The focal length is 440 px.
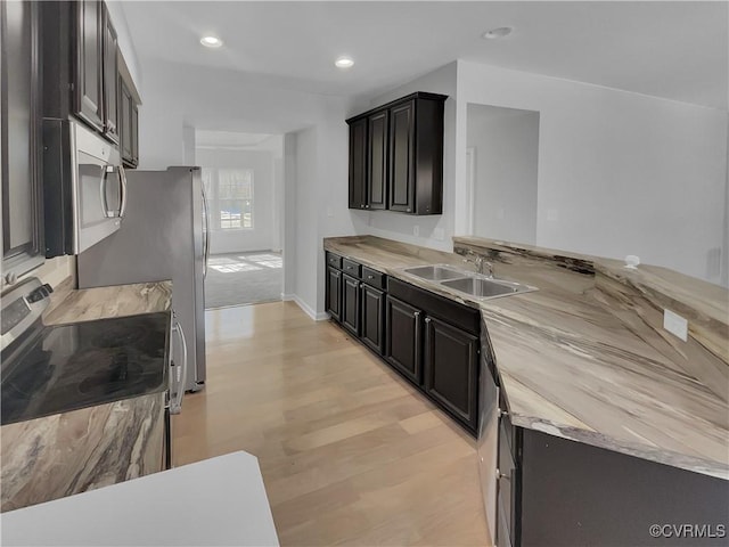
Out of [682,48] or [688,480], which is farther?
[682,48]

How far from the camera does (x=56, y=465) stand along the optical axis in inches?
37.4

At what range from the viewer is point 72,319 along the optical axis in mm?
2146

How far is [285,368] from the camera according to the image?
382cm

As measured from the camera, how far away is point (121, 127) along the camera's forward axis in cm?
243

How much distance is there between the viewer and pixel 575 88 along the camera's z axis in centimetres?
427

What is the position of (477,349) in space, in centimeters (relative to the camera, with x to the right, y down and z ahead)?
(67, 45, 260)

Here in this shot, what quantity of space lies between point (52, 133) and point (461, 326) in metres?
2.27

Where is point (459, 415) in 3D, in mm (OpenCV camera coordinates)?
(609, 909, 2793)

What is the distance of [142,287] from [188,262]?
392 millimetres

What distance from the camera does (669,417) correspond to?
4.09 ft

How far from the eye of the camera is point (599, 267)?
2412 mm

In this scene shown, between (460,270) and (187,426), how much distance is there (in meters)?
2.34

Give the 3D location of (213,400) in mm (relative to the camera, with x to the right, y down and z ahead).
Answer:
(-1116, 939, 3225)

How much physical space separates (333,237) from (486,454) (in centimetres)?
367

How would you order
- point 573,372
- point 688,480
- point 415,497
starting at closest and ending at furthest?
point 688,480
point 573,372
point 415,497

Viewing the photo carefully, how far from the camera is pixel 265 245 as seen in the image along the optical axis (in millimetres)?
11555

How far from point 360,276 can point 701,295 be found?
2.96m

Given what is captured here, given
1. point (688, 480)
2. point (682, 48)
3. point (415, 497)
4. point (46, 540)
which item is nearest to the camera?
point (46, 540)

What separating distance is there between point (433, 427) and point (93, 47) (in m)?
2.61

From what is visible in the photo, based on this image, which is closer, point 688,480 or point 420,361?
point 688,480

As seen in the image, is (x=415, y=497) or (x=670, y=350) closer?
(x=670, y=350)

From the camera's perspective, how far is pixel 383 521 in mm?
2018
